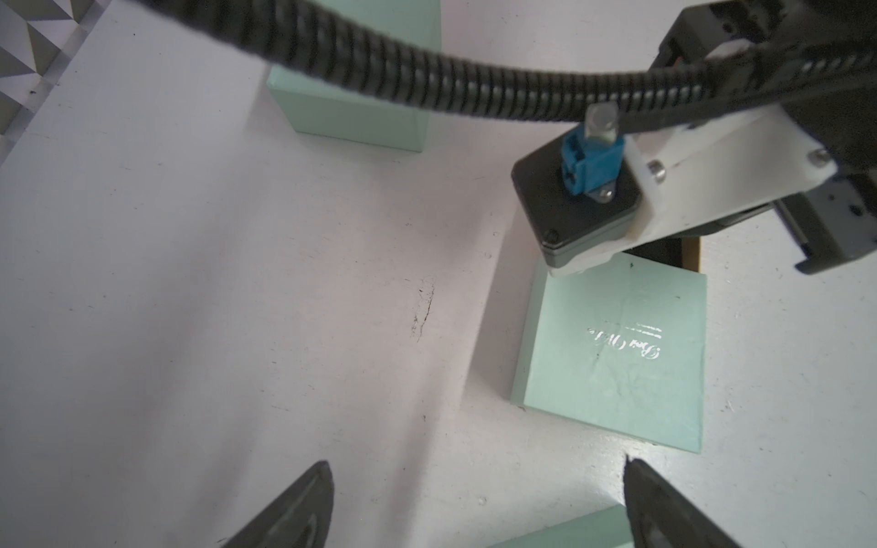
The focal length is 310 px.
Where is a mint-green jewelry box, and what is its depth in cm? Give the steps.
Location: (610, 358)
Endpoints: (605, 428), (637, 257)
Size in the image = √((637 − 605)² + (428 − 257)²) = 174 px
Real size ≈ 8.4 cm
Distance = focal length × real size / size in the image = 310 × 8.4 / 174 = 15.0 cm
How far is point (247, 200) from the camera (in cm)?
19.9
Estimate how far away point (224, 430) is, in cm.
16.9
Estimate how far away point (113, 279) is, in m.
0.184
